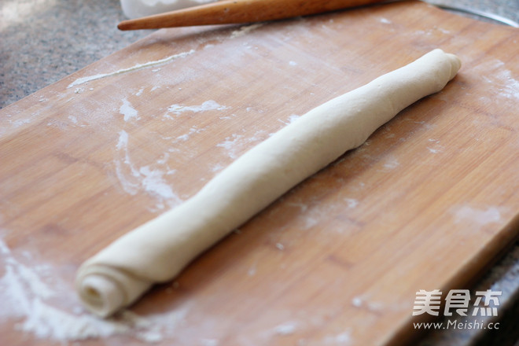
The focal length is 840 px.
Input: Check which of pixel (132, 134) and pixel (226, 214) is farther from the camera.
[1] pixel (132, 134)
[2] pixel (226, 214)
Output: 1
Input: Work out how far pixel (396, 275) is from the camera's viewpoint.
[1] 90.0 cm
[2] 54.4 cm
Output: 2
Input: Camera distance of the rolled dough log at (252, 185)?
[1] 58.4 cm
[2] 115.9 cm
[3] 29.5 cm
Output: 1
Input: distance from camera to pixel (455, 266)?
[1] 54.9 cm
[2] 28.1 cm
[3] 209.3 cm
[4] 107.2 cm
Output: 1
